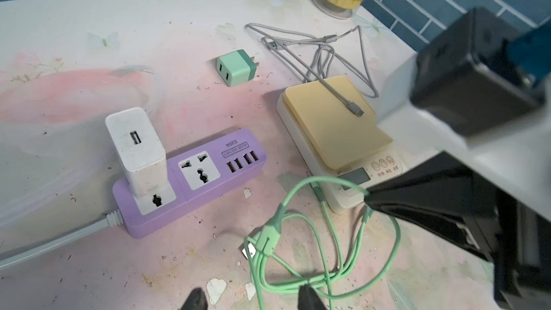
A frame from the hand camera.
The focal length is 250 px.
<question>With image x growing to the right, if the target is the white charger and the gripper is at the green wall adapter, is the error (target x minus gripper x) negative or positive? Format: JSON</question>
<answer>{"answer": "negative"}</answer>
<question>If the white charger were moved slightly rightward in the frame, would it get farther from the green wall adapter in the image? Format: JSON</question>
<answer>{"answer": "no"}</answer>
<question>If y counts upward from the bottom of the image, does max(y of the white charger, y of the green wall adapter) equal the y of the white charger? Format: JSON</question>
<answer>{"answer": "no"}</answer>
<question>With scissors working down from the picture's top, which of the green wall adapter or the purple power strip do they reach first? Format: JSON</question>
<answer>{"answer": "the green wall adapter"}</answer>
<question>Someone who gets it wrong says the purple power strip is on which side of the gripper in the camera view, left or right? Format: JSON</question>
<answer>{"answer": "right"}</answer>
